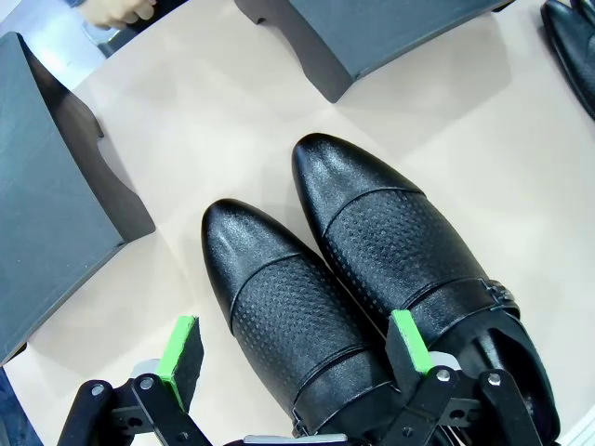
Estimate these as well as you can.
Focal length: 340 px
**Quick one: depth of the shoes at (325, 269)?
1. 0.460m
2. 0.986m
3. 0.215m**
3

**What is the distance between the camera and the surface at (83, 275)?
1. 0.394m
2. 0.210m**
2

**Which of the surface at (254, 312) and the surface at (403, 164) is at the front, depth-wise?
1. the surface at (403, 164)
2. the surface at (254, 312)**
2

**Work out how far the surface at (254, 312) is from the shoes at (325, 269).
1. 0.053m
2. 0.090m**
1

